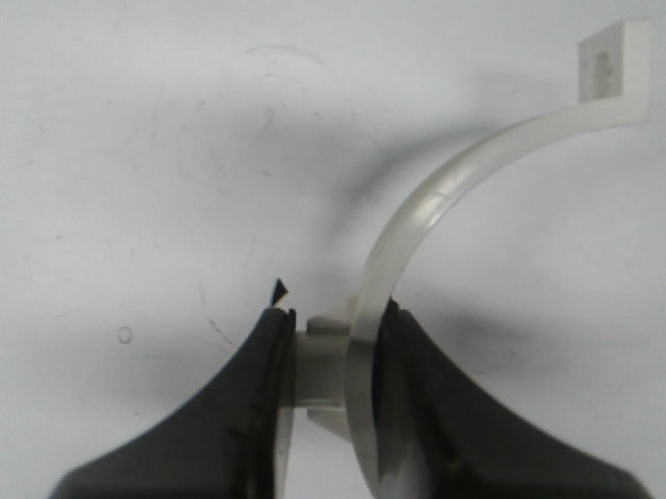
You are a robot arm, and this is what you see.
Question: How far back from the lens is the spot at <47, 337> (inches)? Tell me briefly.
Answer: It's roughly 6.4 inches from the lens.

Question: How far into the scene is the spot at <6, 365>, counting from the camera (inches)? Tell me briefly.
Answer: 6.4 inches.

Question: How far is the spot at <482, 82> from where the picture was taken (inches)? Tell me briefly.
Answer: That's 6.4 inches.

Question: what is distance of the spot at <582, 192> to the camera
In inches, please. Tell me briefly.
Answer: Around 6.6 inches.

Question: Please report the distance between the lens and the spot at <86, 319>. In inches, please. Tell me briefly.
Answer: Roughly 6.4 inches.

Question: Is it more than 13 inches from the camera to the spot at <571, 353>? (Y/N)
Answer: N

Question: From where this photo was taken, how far away is the spot at <278, 279> (inches)? Tell me briefly.
Answer: Depth: 6.5 inches.

Question: What distance is there between the spot at <278, 279> and the spot at <47, 337> (inches)? Tell me briefly.
Answer: Somewhere around 2.9 inches.

